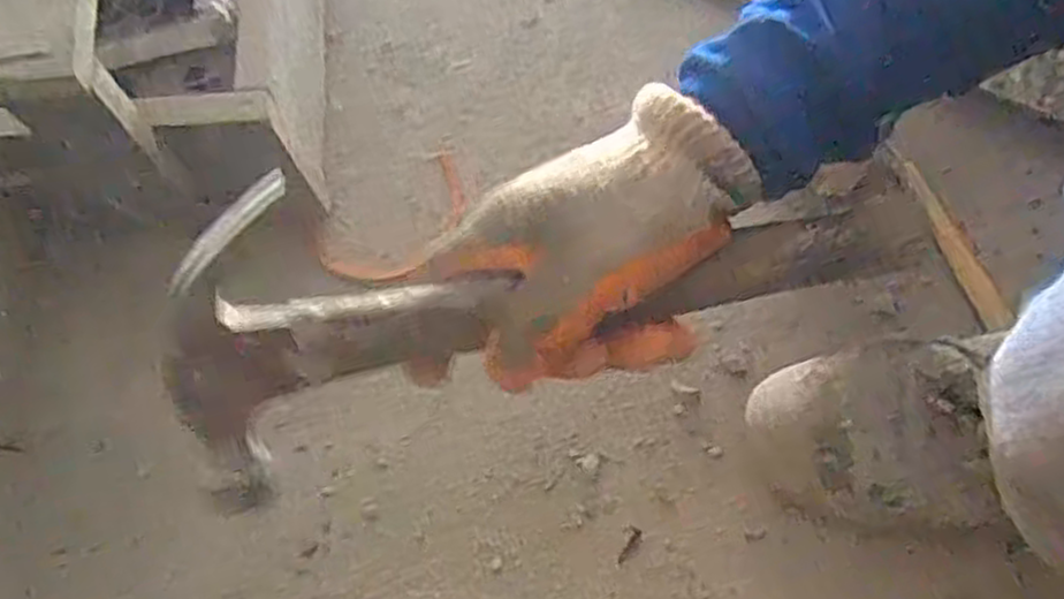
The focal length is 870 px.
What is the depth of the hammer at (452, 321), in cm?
35.9
